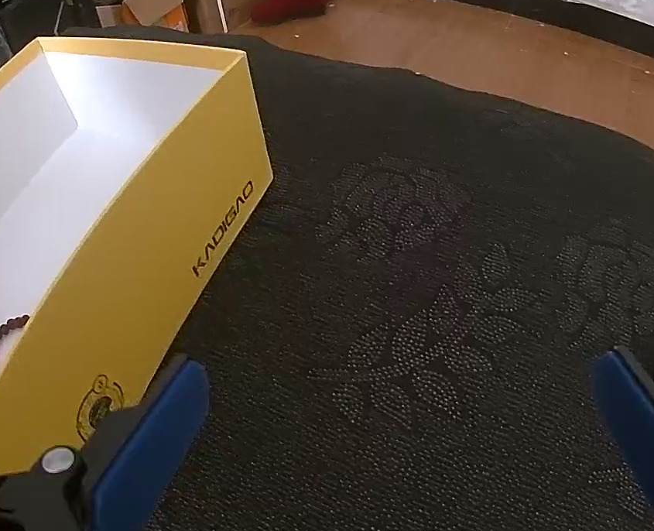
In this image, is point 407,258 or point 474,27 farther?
point 474,27

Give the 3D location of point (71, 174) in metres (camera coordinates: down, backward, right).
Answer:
(-0.074, -0.376, -0.231)

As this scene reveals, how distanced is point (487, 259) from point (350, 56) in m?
1.08

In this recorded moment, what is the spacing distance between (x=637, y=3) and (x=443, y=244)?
1339mm

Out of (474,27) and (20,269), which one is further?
(474,27)

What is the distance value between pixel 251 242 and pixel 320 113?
138 millimetres

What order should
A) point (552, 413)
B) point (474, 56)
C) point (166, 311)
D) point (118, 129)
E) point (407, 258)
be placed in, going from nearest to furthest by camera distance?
point (552, 413), point (166, 311), point (407, 258), point (118, 129), point (474, 56)

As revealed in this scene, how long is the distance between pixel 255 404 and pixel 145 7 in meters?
1.17

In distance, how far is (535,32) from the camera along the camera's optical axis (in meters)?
1.22

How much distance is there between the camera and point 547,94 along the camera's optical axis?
1.06 metres

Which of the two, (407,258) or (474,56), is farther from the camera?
(474,56)

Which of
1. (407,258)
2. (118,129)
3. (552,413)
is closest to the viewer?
(552,413)

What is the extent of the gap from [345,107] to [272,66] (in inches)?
4.15

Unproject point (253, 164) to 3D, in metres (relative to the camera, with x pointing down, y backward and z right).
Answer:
(-0.066, -0.308, -0.050)

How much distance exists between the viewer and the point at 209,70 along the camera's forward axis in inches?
10.79

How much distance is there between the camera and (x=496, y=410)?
0.24 m

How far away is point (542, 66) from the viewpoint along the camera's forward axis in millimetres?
1124

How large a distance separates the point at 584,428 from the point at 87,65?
0.43 metres

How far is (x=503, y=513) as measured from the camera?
20.6cm

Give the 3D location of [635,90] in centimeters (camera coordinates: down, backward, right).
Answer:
(-47.5, -103.9, 83.5)

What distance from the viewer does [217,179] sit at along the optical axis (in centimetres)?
27.4

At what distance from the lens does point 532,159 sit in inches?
13.10

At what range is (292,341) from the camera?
275 millimetres
